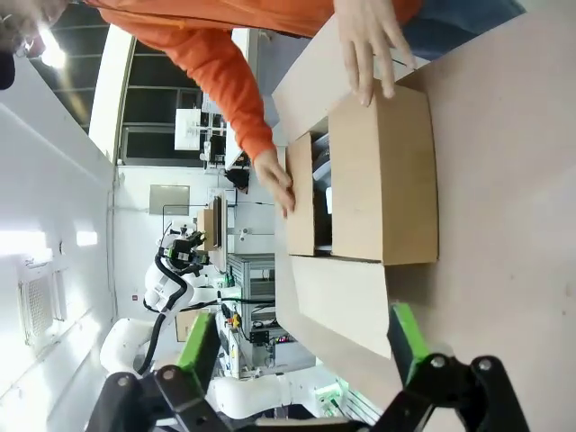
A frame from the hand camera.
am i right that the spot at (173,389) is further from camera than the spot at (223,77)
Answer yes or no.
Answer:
no
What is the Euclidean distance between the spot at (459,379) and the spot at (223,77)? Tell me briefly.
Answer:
Close to 69 cm.
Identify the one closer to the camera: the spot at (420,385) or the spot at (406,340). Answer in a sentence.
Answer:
It looks like the spot at (420,385) is nearer.
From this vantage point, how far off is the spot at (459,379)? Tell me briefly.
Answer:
Depth: 9 cm.
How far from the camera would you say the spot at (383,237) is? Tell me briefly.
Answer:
Maybe 39 cm.
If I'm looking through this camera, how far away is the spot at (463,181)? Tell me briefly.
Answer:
39 cm.
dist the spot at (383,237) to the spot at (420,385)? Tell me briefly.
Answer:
Around 32 cm.
